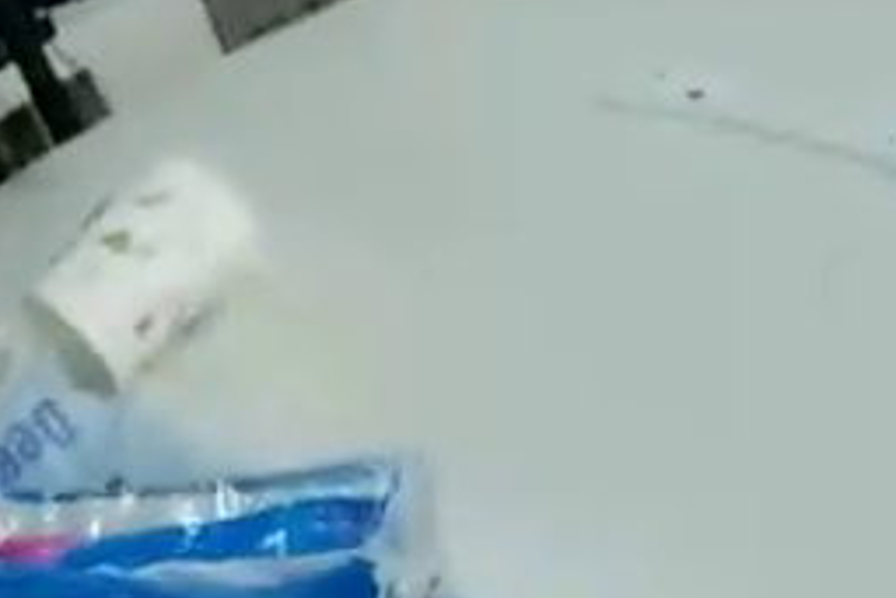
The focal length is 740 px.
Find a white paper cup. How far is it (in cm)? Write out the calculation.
Location: (162, 250)
Endpoints: (60, 355), (226, 189)
Span in the image = sqrt((226 - 60)^2 + (355 - 189)^2) = 235 px
Actual span: about 9.0 cm
Depth = focal length * actual span / span in the image = 740 * 9.0 / 235 = 28.3 cm
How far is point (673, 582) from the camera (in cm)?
15.6
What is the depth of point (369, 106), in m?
0.457
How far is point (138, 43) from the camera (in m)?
1.830
